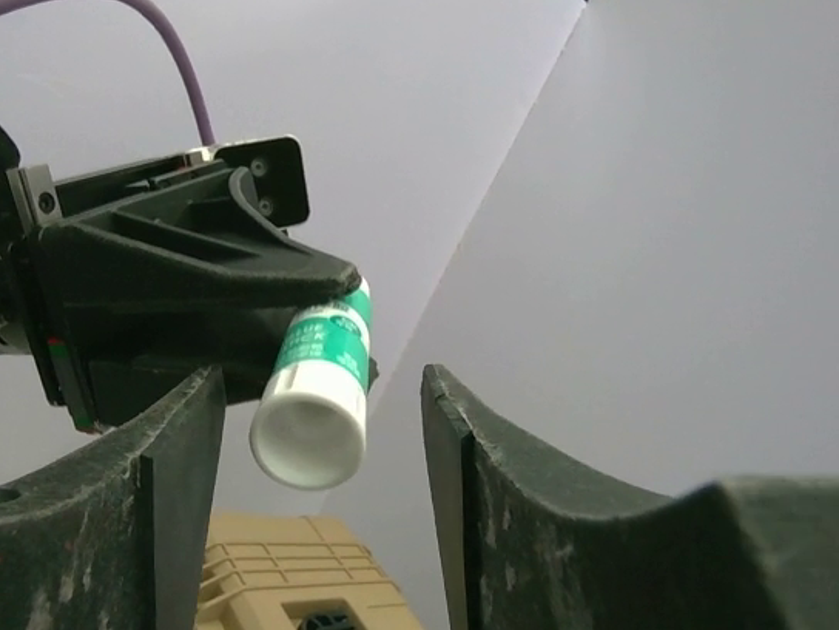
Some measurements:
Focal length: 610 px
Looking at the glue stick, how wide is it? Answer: approximately 0.7 in
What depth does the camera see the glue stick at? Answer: approximately 4.0 in
